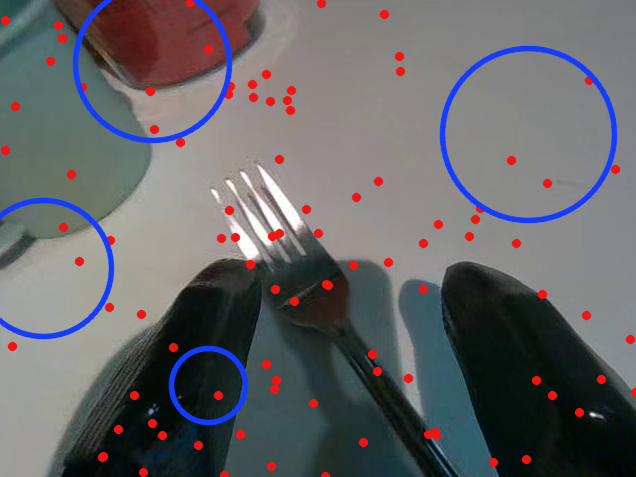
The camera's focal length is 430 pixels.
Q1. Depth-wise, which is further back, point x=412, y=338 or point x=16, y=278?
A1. point x=16, y=278

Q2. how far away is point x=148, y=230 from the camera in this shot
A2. about 19.1 centimeters

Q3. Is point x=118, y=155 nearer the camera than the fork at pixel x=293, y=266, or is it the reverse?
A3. the fork at pixel x=293, y=266

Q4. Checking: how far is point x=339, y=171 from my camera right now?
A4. about 18.2 centimeters

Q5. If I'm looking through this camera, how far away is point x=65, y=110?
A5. about 16.5 centimeters

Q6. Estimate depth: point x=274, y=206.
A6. about 17.5 centimeters

